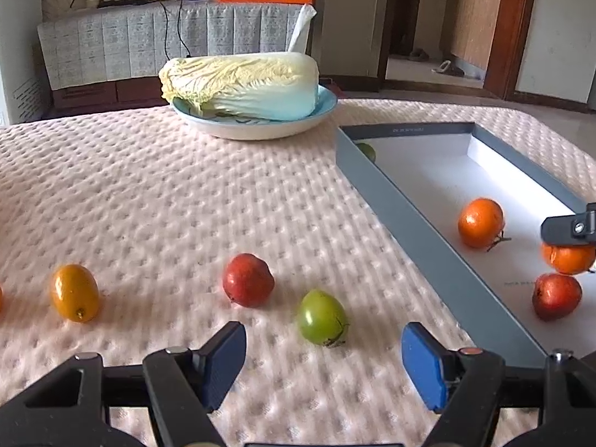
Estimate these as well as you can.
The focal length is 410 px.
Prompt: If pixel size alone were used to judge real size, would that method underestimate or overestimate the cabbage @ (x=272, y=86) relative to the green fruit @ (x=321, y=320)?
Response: Underestimate.

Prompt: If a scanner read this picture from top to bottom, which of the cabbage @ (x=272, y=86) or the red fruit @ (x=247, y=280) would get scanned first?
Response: The cabbage.

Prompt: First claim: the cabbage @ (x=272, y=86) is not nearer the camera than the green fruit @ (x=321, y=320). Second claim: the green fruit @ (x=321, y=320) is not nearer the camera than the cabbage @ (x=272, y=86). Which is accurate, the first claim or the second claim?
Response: The first claim.

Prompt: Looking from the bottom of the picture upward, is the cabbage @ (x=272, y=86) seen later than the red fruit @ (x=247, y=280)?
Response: Yes.

